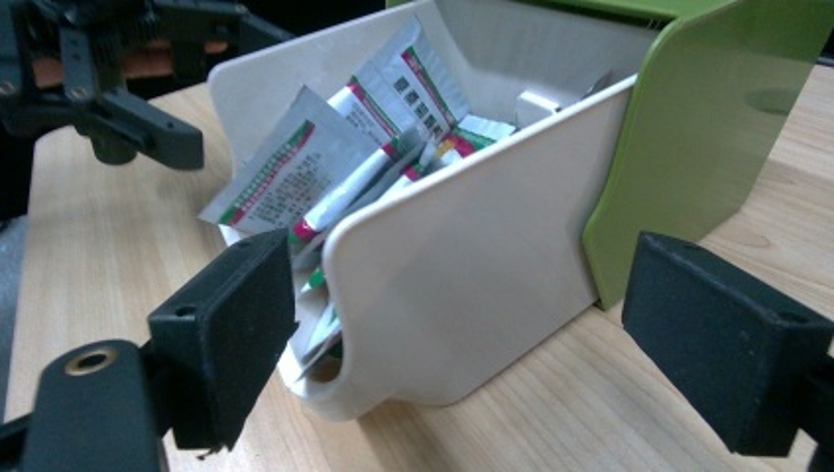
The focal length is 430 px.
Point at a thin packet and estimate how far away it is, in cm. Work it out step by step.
Location: (313, 148)
Edges: (247, 231), (340, 116)
Size in pixels = √((340 - 247)² + (231 - 116)²) = 148 px
Actual size ≈ 6.5 cm
Depth = focal length × actual size / size in pixels = 430 × 6.5 / 148 = 18.9 cm
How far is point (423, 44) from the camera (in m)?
0.213
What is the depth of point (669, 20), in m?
0.121
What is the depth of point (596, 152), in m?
0.130
